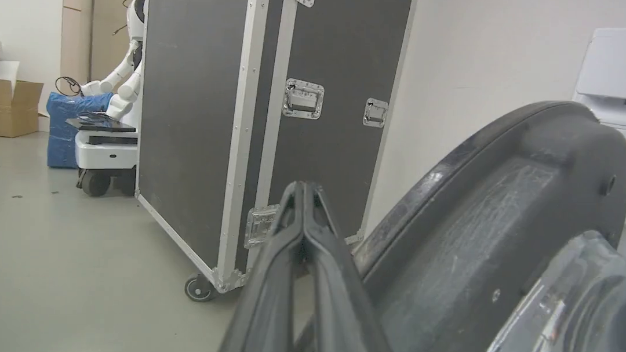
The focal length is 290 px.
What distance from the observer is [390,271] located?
122 millimetres

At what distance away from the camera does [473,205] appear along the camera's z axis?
13.3 cm

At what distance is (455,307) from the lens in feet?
0.379

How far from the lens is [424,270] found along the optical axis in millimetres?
123

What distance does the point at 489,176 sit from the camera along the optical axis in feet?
0.455

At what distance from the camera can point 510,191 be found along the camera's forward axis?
0.137 meters
